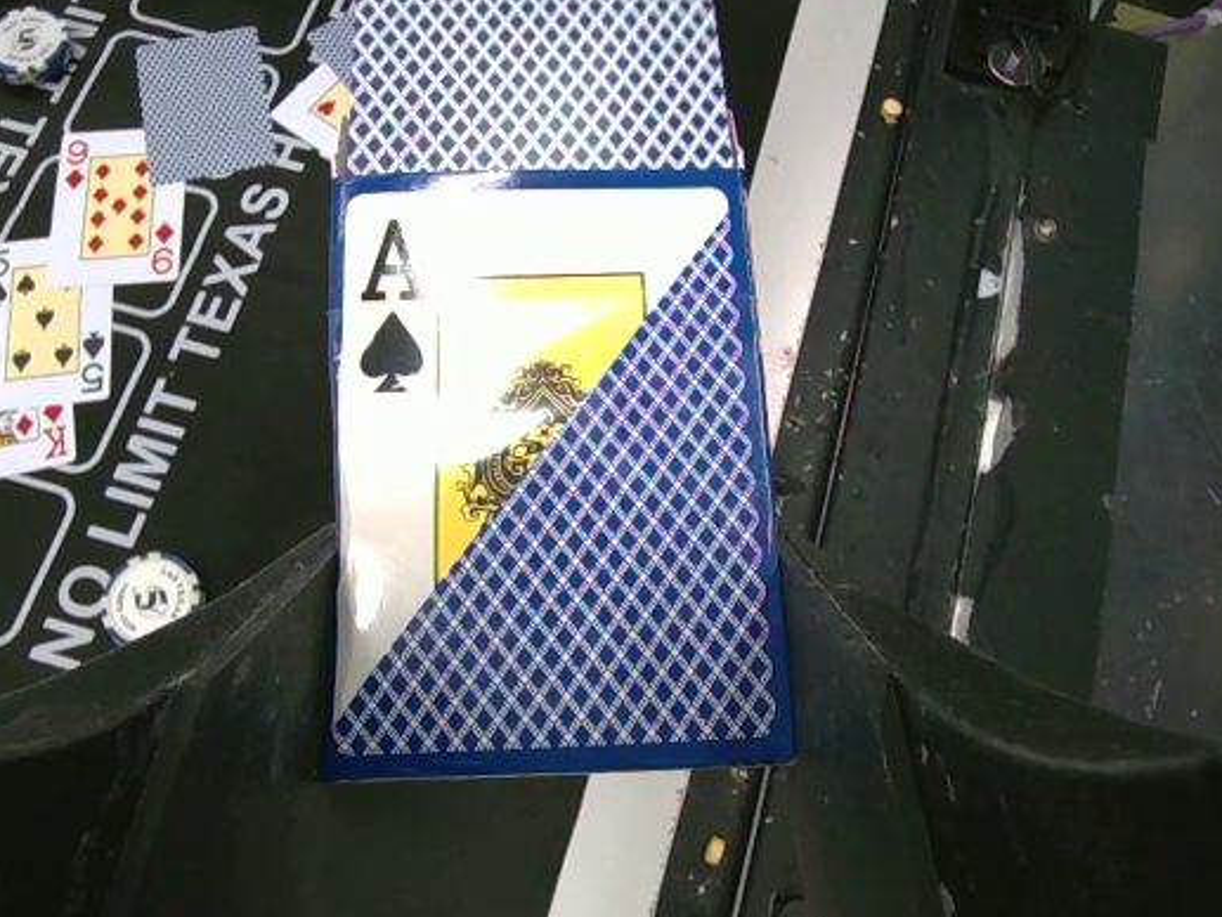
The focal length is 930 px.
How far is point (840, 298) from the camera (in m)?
0.449
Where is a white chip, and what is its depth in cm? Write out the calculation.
Pixel: (157, 589)
Endpoints: (104, 614), (193, 569)
Size in the image = sqrt((193 - 104)^2 + (614 - 569)^2) = 100 px
Physical size: about 3.9 cm
Distance from the camera = focal length * physical size / size in the image = 930 * 3.9 / 100 = 36.3 cm
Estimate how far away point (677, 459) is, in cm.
13.3
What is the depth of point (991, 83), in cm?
48.8
